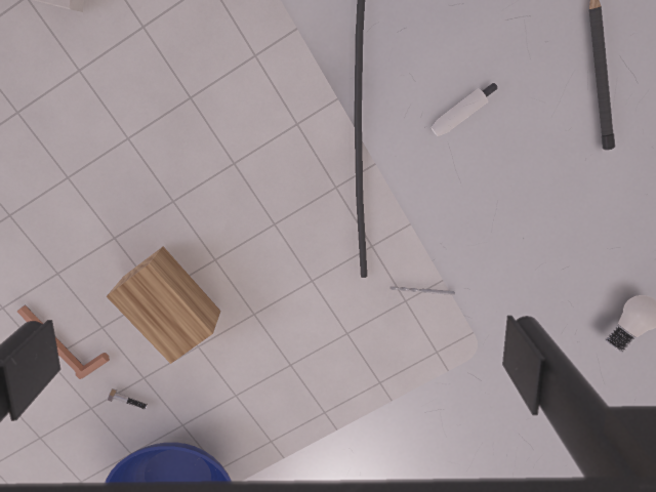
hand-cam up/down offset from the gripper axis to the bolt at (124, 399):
down: 20.2 centimeters
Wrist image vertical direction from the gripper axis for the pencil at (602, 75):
up
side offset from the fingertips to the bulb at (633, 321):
right: 25.1 centimeters
